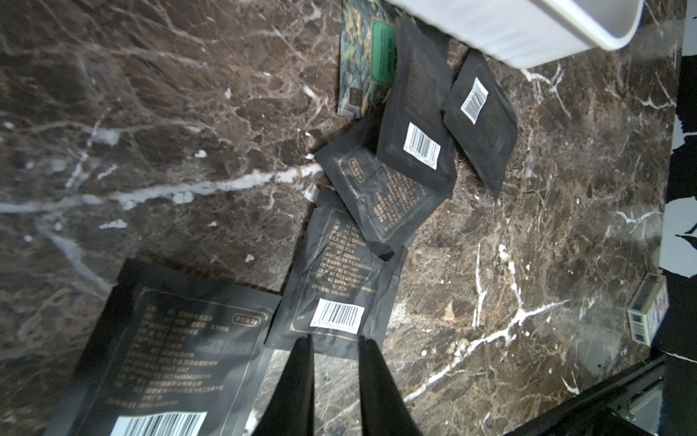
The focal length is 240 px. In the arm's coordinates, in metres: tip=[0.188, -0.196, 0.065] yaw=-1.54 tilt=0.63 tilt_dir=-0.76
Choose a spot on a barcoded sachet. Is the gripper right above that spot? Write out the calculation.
Barcoded sachet: pixel (339, 287)
Where the gripper would land: (303, 303)
Offset right in the picture ≈ 0.024 m
Offset up in the picture ≈ 0.004 m
Picture right, in the arm's axes = (cos(yaw), sin(yaw)) = (cos(-1.54), sin(-1.54)) = (0.031, -1.000)
Picture up, in the arm's axes = (-sin(yaw), cos(yaw)) = (1.000, 0.031)
Move = offset right × picture right + offset up × picture up = 0.024 × (0.031, -1.000) + 0.004 × (1.000, 0.031) = (0.005, -0.024) m
New position = tip + move = (0.188, -0.196) + (0.005, -0.024) = (0.193, -0.220) m
Distance to move = √(0.005² + (-0.024)²) = 0.025 m
Lined up (within 0.02 m)? 0.025 ≥ 0.02, so no
